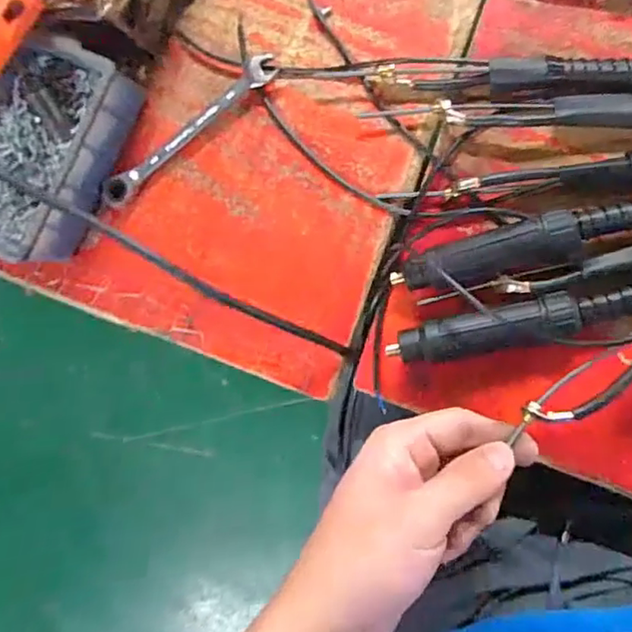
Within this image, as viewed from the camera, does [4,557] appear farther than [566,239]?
Yes

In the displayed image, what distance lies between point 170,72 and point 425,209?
0.217 m

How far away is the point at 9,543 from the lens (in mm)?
1973

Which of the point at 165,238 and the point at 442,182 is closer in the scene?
the point at 442,182

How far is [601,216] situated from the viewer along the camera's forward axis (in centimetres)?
33.0

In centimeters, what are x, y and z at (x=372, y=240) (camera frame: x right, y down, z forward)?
(3.9, -5.3, 40.0)

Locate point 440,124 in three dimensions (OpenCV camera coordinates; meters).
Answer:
(0.085, -0.133, 0.387)

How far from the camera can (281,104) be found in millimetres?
417

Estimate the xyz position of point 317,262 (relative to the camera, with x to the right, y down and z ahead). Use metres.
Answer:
(0.002, -0.039, 0.414)

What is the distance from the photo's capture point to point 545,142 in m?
0.365

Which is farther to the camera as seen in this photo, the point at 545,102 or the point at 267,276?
the point at 267,276

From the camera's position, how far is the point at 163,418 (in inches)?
54.31

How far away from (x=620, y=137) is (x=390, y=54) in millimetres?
167

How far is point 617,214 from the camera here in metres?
0.327

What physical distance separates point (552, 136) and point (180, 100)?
0.881 feet

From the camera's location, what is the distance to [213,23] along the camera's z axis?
0.430 metres

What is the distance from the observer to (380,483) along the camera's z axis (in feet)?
1.046

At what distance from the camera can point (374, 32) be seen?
1.301ft

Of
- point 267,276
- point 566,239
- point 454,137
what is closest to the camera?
point 566,239

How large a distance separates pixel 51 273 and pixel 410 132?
281 mm

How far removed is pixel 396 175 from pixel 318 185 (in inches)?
2.18

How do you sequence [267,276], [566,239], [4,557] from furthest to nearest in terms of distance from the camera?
[4,557] > [267,276] > [566,239]

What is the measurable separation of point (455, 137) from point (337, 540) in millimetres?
254
